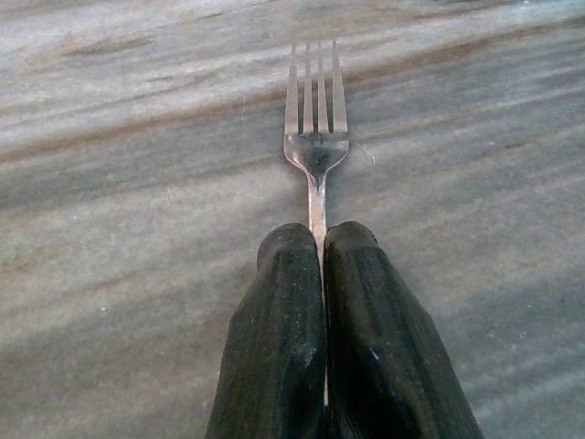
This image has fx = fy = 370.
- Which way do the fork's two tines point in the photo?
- The fork has four tines, not two, and they point toward the top of the photo.
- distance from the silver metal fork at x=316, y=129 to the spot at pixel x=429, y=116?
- 4.5 cm.
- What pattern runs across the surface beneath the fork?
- Streaky wood-grain pattern
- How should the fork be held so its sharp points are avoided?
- Grip it by the handle and keep the pointed tines facing away.
